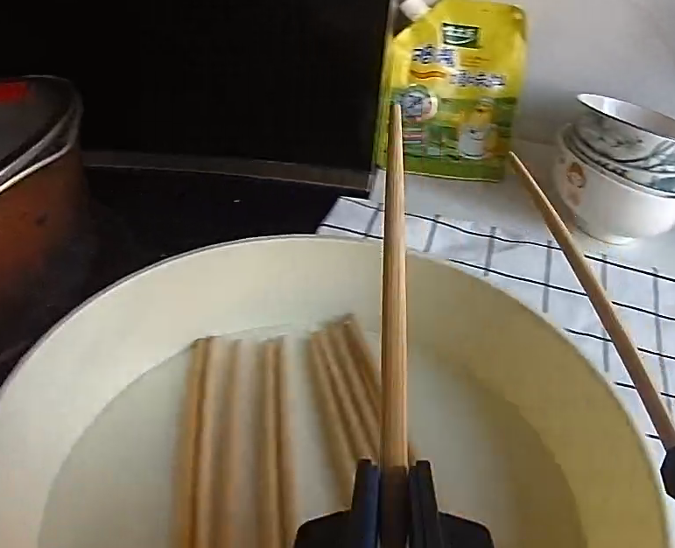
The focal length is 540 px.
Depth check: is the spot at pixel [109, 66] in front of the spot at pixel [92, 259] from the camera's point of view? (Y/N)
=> N
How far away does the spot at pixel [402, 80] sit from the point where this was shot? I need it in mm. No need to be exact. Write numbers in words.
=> Four hundred seventy-three millimetres
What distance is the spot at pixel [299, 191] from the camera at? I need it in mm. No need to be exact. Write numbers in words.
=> Four hundred seventy-four millimetres
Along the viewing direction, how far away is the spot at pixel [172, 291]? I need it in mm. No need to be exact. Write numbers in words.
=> Two hundred seventy-one millimetres
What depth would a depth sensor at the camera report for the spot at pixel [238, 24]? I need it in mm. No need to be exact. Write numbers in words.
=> Four hundred twelve millimetres
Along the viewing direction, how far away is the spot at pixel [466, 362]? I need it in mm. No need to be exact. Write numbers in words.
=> Two hundred eighty-eight millimetres
